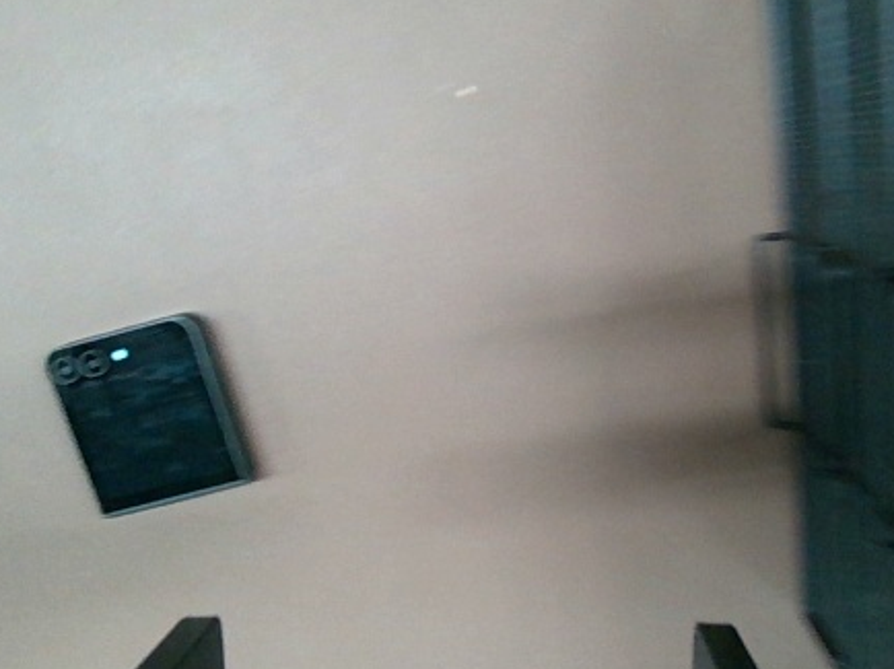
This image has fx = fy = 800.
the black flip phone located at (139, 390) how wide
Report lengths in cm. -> It measures about 7.6 centimetres.
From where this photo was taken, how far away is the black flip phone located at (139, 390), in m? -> 0.367 metres or so.
